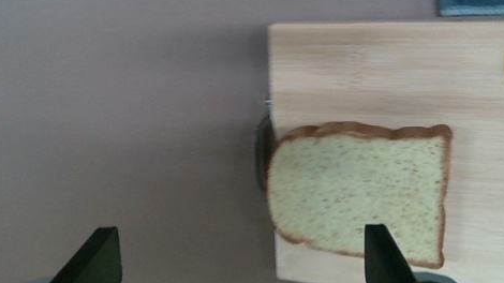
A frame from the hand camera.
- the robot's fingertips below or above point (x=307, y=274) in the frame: Above
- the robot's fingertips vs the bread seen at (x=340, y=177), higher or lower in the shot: Lower
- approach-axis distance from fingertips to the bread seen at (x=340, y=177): 6 in
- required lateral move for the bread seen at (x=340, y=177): Right
